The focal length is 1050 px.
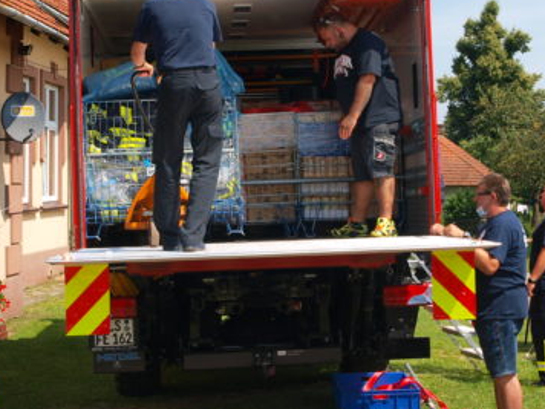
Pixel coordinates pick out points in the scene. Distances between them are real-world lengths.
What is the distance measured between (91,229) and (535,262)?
12.3ft

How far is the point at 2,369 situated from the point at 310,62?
12.9 ft

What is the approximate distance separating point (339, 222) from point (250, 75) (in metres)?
2.31

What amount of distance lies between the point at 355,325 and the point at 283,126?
60.4 inches

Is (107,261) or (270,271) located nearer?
(107,261)

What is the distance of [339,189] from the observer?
7461 mm

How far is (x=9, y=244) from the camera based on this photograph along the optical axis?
14.0 m

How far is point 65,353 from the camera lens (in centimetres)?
1050

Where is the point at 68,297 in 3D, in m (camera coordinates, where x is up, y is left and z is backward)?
(-0.52, 1.13, -5.86)

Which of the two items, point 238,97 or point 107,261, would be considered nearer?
point 107,261

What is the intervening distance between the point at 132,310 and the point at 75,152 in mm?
1096

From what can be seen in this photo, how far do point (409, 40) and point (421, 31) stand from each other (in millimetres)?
408

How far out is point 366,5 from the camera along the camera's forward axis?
7716 millimetres

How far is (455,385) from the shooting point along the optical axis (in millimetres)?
8626

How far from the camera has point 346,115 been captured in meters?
7.28

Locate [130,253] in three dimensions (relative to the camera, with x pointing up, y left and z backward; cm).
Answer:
(-27, 80, -592)

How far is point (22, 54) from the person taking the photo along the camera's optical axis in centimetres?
1469

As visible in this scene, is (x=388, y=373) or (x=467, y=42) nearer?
(x=388, y=373)

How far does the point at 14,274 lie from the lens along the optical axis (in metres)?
13.9

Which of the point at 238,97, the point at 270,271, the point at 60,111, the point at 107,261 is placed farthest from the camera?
the point at 60,111

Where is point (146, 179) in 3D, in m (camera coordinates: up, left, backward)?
(0.17, 0.87, -7.26)

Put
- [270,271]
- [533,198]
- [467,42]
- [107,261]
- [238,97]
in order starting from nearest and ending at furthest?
[107,261] < [270,271] < [238,97] < [533,198] < [467,42]

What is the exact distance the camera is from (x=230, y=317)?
23.5 feet
